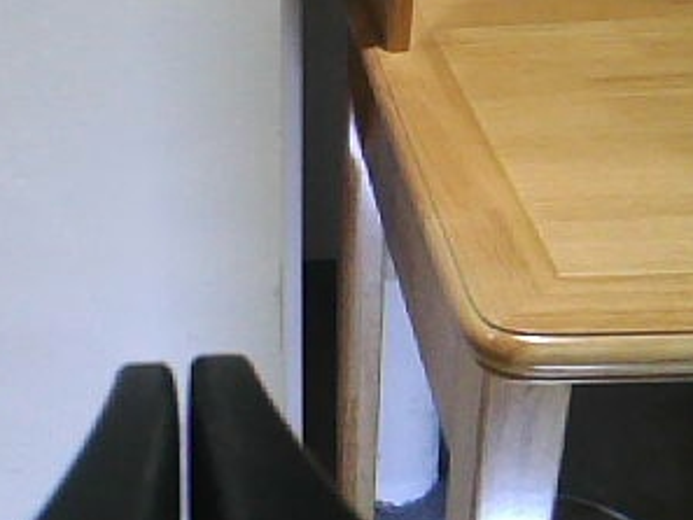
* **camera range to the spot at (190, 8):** 70 centimeters
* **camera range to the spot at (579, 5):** 80 centimeters
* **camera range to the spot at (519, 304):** 51 centimeters
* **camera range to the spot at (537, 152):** 62 centimeters
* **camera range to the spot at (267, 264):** 81 centimeters
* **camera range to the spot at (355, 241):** 89 centimeters
